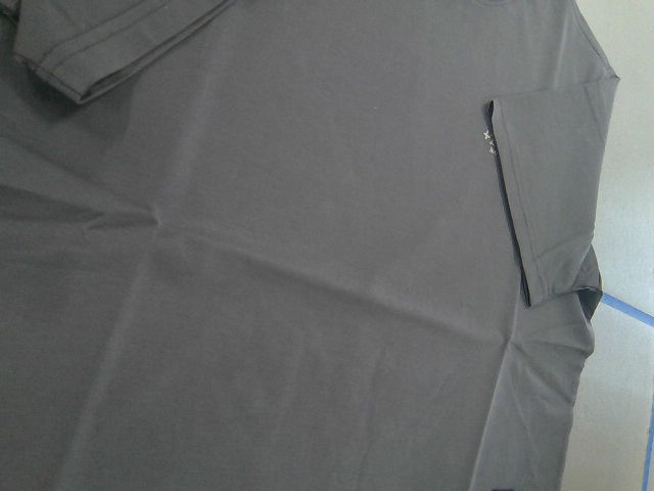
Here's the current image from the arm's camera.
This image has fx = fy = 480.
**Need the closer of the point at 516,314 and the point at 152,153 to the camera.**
The point at 152,153

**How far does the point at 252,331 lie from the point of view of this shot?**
10.9 inches

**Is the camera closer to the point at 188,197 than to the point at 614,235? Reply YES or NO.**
YES

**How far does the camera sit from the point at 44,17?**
8.7 inches

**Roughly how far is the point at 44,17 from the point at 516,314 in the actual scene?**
14.8 inches

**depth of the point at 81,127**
9.3 inches

